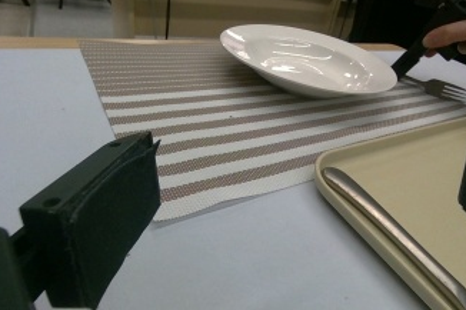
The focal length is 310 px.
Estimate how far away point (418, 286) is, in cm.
15.5
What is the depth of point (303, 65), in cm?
41.9
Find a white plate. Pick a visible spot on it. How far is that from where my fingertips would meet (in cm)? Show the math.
Where the fingertips would meet: pixel (303, 144), depth ≈ 11.2 cm
White plate: pixel (308, 63), depth ≈ 42.8 cm
Forward = object depth - fingertip depth = 42.8 - 11.2 = 31.6 cm
Right of the fingertips ≈ 3.5 cm
Down from the fingertips ≈ -10.6 cm
Distance = sqrt(forward^2 + right^2 + down^2) = sqrt(31.6^2 + 3.5^2 + (-10.6)^2) = 33.5 cm
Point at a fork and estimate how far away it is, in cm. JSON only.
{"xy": [440, 89], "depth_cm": 44.8}
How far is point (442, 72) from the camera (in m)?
0.569
